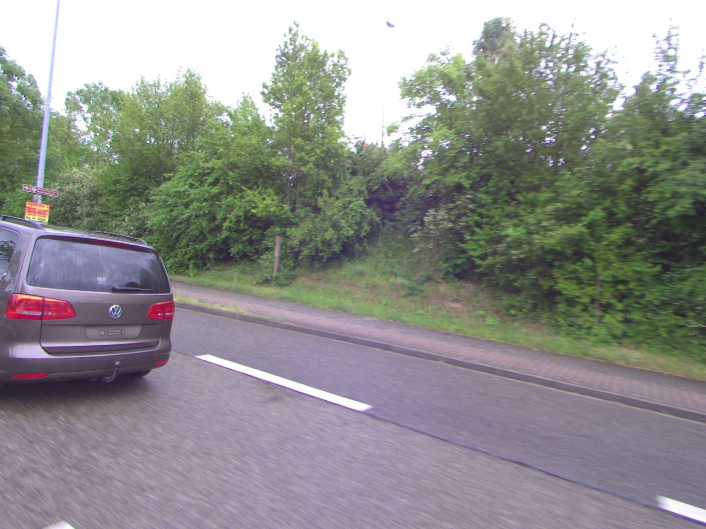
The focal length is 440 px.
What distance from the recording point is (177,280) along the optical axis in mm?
4657

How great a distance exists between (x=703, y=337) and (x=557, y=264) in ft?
11.2

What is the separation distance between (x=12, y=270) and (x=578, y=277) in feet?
36.2

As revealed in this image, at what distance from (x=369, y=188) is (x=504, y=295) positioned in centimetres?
716

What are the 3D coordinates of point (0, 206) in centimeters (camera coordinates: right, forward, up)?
(-2492, 3158, 389)

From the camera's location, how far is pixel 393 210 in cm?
1948

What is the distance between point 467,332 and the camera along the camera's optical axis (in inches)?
441

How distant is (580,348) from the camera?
32.7 feet

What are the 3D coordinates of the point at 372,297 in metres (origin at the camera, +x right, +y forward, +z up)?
(0.66, 14.31, -1.05)

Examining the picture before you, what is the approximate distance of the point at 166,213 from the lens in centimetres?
1796

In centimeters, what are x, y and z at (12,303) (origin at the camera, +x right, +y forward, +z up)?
(-273, 356, -31)

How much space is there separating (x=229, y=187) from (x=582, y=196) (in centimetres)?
1336

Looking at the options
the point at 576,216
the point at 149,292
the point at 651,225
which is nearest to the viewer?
the point at 149,292

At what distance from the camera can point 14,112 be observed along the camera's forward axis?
651 inches

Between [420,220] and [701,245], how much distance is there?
870 centimetres

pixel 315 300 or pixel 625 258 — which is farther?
pixel 315 300

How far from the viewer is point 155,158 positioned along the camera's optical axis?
20537mm

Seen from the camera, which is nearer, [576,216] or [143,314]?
[143,314]

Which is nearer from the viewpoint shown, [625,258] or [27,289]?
[27,289]

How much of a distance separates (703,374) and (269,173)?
16199 millimetres

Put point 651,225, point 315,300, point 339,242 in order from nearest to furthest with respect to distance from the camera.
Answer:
point 651,225 → point 315,300 → point 339,242

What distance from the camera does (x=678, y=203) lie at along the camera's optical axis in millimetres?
8917

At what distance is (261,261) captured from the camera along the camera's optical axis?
17.9 meters
